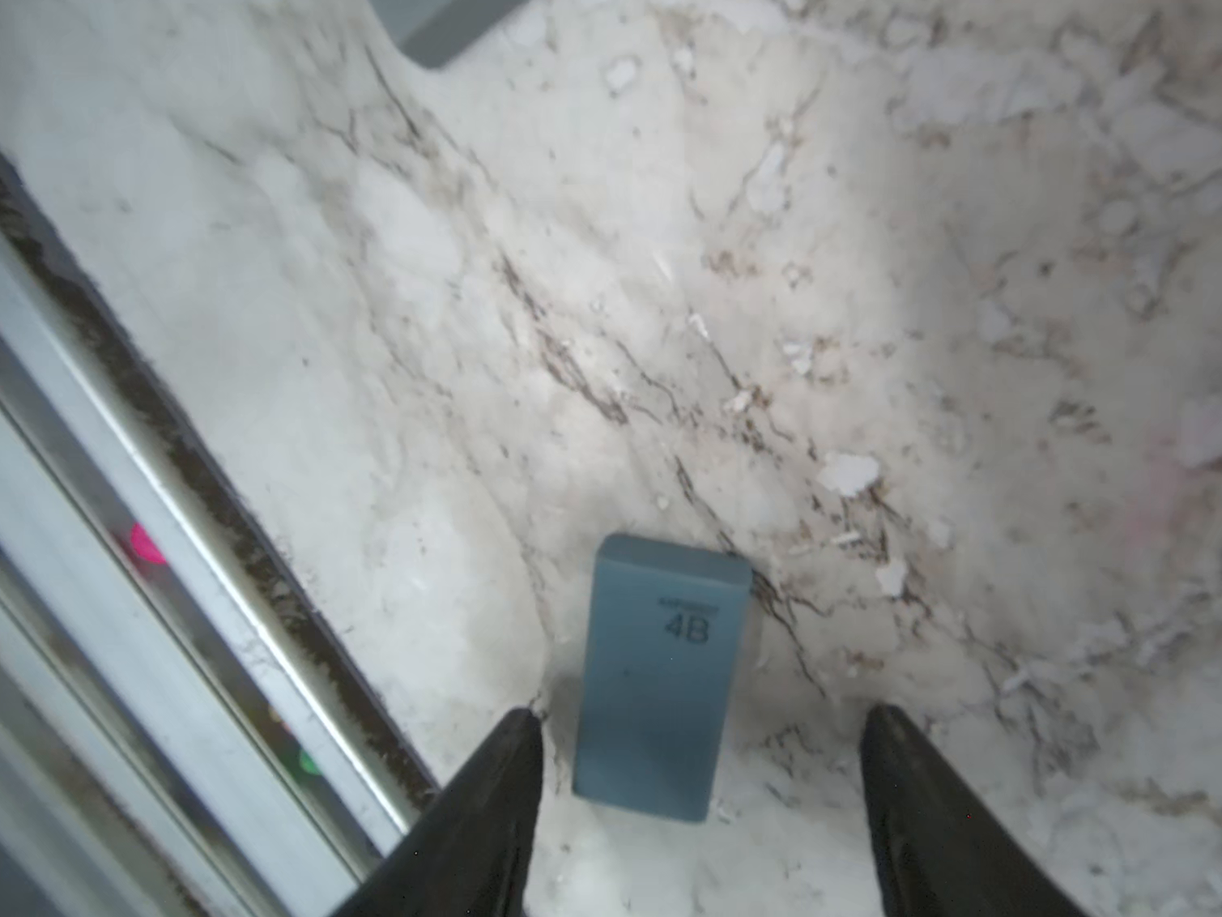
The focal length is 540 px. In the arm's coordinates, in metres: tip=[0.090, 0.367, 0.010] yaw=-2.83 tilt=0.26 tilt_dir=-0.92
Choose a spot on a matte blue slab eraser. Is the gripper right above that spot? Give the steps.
Matte blue slab eraser: pixel (666, 651)
Going straight down, the gripper lands at: (691, 744)
Error right in the picture: about -0.004 m
Error up in the picture: about 0.020 m
Picture right, in the arm's axes = (cos(yaw), sin(yaw)) = (cos(-2.83), sin(-2.83)) = (-0.952, -0.307)
Picture up, in the arm's axes = (-sin(yaw), cos(yaw)) = (0.307, -0.952)
Move = error right * picture right + error up * picture up = -0.004 * (-0.952, -0.307) + 0.020 * (0.307, -0.952) = (0.010, -0.018) m
Target = tip + move = (0.090, 0.367) + (0.010, -0.018) = (0.100, 0.349) m
Length of the move = sqrt(0.010^2 + (-0.018)^2) = 0.021 m
Lined up (within 0.02 m)? 0.021 >= 0.02, so no
